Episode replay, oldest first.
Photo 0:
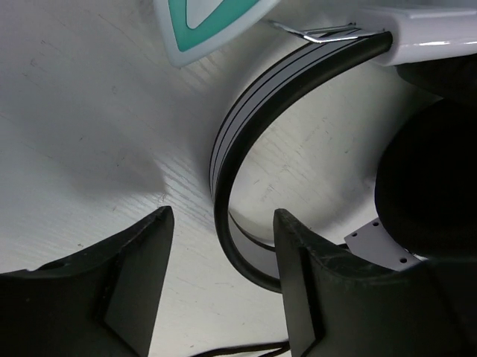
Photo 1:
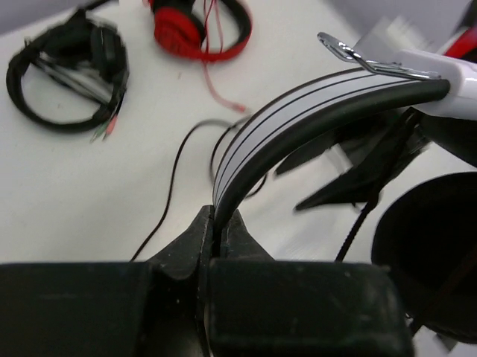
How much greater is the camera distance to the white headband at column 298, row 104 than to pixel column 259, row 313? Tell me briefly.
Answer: Approximately 6.6 cm.
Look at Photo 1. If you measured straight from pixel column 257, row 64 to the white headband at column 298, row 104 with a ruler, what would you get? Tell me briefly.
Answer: Around 51.9 cm.
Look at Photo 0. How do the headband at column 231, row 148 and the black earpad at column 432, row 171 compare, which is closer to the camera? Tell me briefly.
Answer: That's the headband.
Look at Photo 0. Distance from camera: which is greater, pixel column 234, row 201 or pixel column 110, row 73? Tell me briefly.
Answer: pixel column 234, row 201
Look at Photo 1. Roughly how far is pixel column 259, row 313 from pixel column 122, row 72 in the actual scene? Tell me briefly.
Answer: I get 50.9 cm.
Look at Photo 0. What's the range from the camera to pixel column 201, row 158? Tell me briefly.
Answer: The camera is 15.9 cm from pixel column 201, row 158.
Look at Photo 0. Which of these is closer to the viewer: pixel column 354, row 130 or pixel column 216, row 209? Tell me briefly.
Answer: Pixel column 216, row 209 is closer to the camera.
